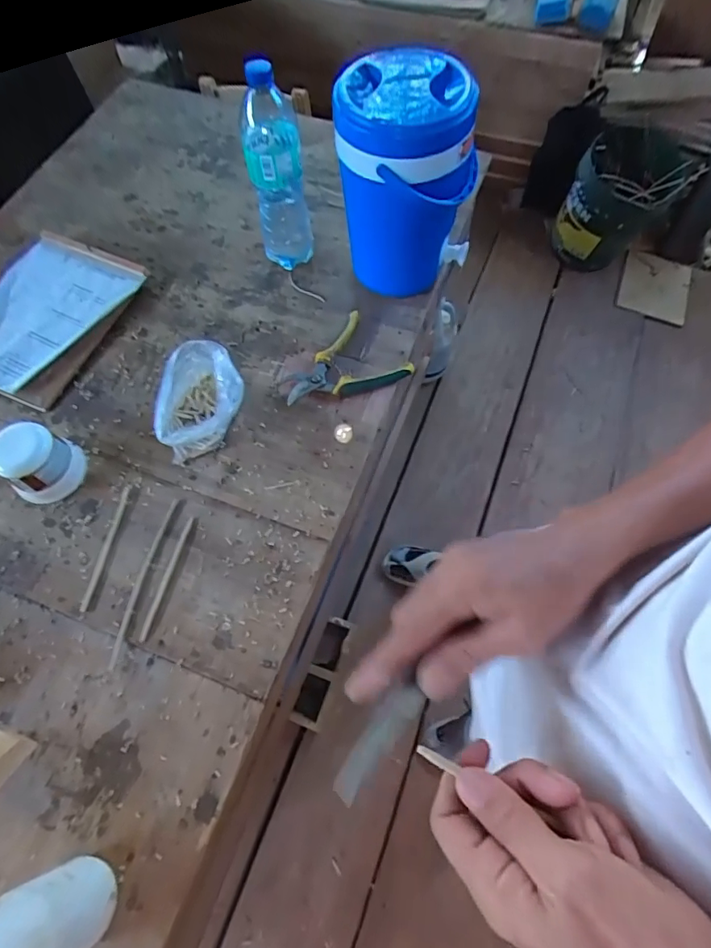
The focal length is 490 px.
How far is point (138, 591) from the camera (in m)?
0.606
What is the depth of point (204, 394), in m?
0.622
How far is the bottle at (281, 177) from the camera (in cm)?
71.0
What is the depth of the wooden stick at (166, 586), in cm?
61.3
